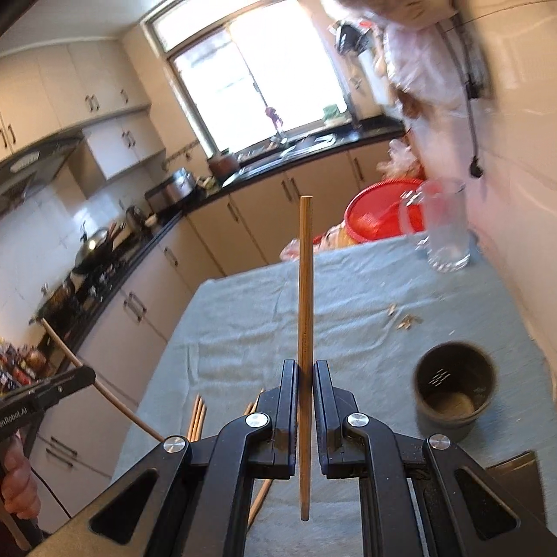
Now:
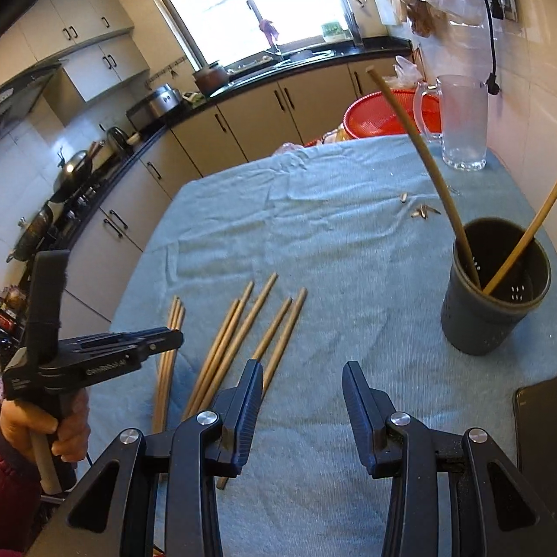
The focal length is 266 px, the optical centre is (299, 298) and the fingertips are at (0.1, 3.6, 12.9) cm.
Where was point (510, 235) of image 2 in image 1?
[464, 355]
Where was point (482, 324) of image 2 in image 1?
[444, 429]
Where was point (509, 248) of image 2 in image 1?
[464, 365]
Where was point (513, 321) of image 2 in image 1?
[472, 422]
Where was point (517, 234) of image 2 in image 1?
[470, 352]
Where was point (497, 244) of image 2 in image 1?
[454, 364]
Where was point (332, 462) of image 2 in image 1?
[325, 531]
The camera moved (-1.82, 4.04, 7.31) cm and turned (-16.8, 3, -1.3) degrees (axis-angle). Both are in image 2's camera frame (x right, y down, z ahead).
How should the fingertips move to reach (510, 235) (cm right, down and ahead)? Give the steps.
Same point in image 1: (464, 355)
Lens distortion: too large to triangulate
Estimated depth ≈ 15.7 cm
Right of the camera ≈ 16.7 cm
Down from the camera ≈ -5.0 cm
Offset = (right, down, depth) − fingertips = (16.7, -5.0, 15.7) − (0.1, 3.6, 12.9) = (16.6, -8.6, 2.8) cm
Is that point where the fingertips would close? no
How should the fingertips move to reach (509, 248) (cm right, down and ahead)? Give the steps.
Same point in image 1: (464, 365)
Lens distortion: too large to triangulate
Estimated depth ≈ 16.4 cm
Right of the camera ≈ 17.1 cm
Down from the camera ≈ -4.1 cm
Offset = (right, down, depth) − fingertips = (17.1, -4.1, 16.4) − (0.1, 3.6, 12.9) = (17.0, -7.7, 3.5) cm
Is that point where the fingertips would close? no
